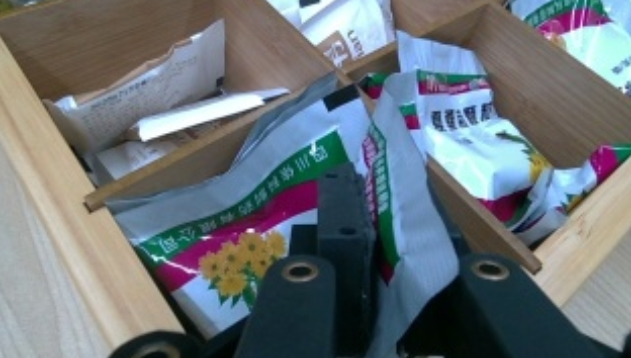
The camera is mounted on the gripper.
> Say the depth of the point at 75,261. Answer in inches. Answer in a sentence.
The point at 75,261 appears at a camera distance of 3.6 inches.
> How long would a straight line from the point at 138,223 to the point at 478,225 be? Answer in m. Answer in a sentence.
The real-world distance between the point at 138,223 and the point at 478,225 is approximately 0.079 meters.
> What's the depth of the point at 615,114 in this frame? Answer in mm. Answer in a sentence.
The point at 615,114 sits 132 millimeters from the camera.
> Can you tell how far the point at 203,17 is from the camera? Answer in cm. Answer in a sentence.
The point at 203,17 is at a depth of 16.2 centimeters.
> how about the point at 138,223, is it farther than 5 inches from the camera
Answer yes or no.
No
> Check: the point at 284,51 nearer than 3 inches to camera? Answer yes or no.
No
